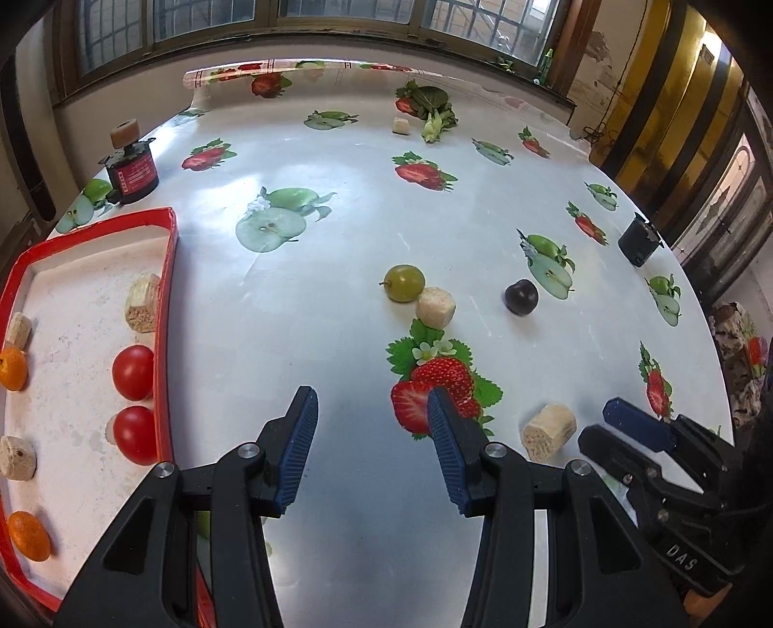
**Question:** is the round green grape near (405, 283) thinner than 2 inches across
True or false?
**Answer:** true

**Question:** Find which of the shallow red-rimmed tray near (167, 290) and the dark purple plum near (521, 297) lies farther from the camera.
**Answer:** the dark purple plum

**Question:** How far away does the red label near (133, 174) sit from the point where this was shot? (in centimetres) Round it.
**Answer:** approx. 21 centimetres

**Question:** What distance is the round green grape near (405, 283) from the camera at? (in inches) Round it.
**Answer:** approx. 8 inches

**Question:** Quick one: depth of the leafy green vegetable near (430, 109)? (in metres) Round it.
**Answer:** approx. 0.41 metres

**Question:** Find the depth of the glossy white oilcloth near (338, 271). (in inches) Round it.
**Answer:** approx. 8 inches

